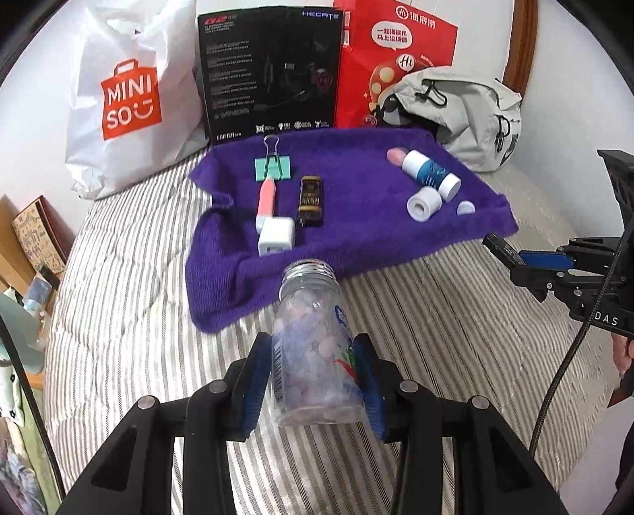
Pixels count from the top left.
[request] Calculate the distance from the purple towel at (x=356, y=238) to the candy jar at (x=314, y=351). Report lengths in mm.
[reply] 108 mm
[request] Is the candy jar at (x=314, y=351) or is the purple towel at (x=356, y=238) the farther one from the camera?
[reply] the purple towel
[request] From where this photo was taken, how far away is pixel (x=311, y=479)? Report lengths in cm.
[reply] 10.5 cm
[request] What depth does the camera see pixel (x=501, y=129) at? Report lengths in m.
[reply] 0.289 m
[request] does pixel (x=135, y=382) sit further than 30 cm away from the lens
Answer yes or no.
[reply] no
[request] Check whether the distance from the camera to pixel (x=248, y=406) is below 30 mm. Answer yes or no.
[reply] no
